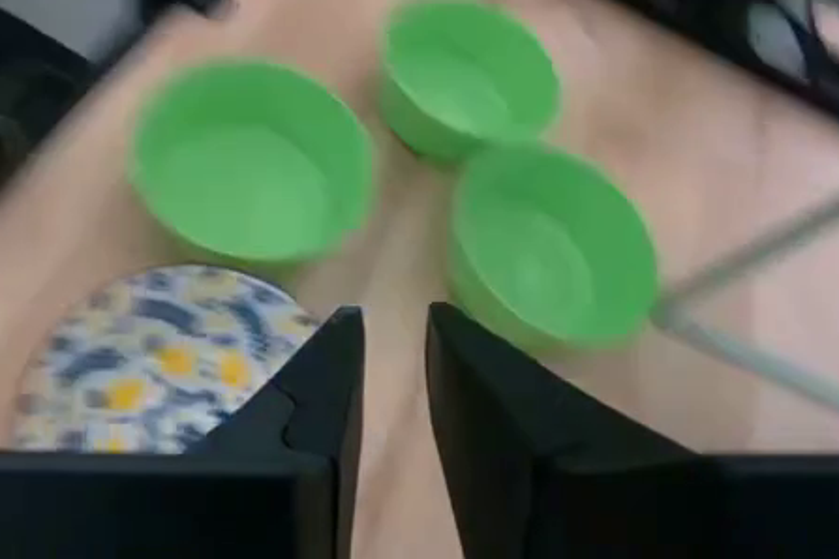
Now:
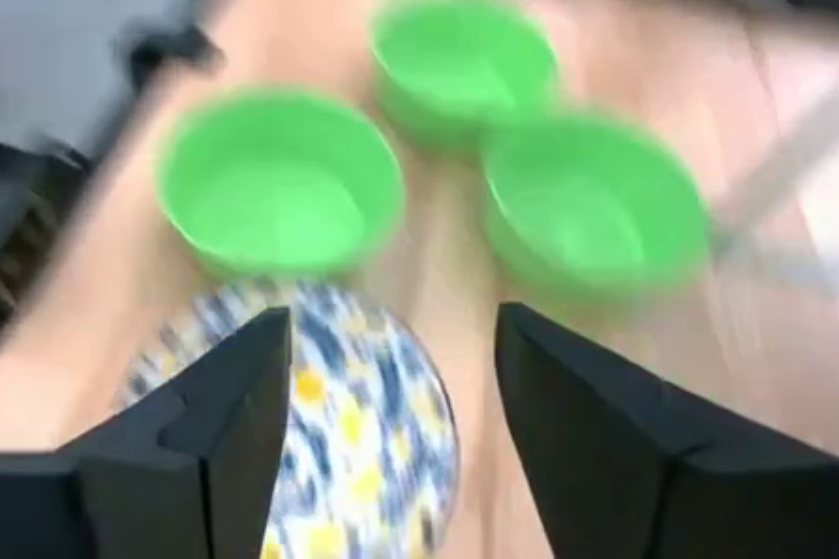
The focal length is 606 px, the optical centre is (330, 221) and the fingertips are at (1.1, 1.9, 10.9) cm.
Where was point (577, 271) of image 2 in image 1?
[520, 307]
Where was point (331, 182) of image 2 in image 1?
[304, 169]
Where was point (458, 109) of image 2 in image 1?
[448, 119]
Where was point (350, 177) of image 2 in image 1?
[323, 167]
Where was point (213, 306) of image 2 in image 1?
[151, 280]
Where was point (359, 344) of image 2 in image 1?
[288, 343]
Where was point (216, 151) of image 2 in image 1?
[201, 107]
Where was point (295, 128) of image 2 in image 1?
[284, 101]
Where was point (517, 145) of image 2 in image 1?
[496, 169]
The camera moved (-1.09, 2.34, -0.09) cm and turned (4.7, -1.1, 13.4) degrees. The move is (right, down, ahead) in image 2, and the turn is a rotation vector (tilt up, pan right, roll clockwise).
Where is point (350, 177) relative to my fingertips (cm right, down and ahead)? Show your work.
Same point in image 1: (323, 167)
Lens distortion: small
Without the rotation = (323, 167) rotated by (-4.7, 1.1, -13.4) degrees = (328, 218)
Parallax in y = 218 - 177 = 41 px
Pixels from centre = 218 - 221 = -3 px
Depth = (focal length * move down - pixels from centre * move ahead) / parallax = (606 * 2.34 - (-3) * (-0.09)) / 41 = (1418.04 - 0.27) / 41 = 1417.77 / 41 = 34.6 cm
Right of the camera = (x - centre x) * depth / focal length = (350 - 330) * 34.6 / 606 = 1.1 cm
Down from the camera = (y - centre y) * depth / focal length = (177 - 221) * 34.6 / 606 = -2.5 cm
Offset = (right, down, depth) - fingertips = (1.1, -2.5, 34.6) - (1.1, 1.9, 10.9) = (0.0, -4.4, 23.7) cm
If I closed now, would that point be between the fingertips? no
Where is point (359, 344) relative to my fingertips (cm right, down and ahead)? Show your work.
Same point in image 1: (288, 343)
Lens distortion: small
Without the rotation = (288, 343) rotated by (-4.7, 1.1, -13.4) degrees = (335, 400)
Parallax in y = 400 - 344 = 56 px
Pixels from centre = 400 - 221 = 179 px
Depth = (focal length * move down - pixels from centre * move ahead) / parallax = (606 * 2.34 - 179 * (-0.09)) / 56 = (1418.04 - (-16.11)) / 56 = 1434.15 / 56 = 25.6 cm
Right of the camera = (x - centre x) * depth / focal length = (359 - 330) * 25.6 / 606 = 1.2 cm
Down from the camera = (y - centre y) * depth / focal length = (344 - 221) * 25.6 / 606 = 5.2 cm
Offset = (right, down, depth) - fingertips = (1.2, 5.2, 25.6) - (1.1, 1.9, 10.9) = (0.1, 3.3, 14.7) cm
If I closed now, would that point be between the fingertips? no
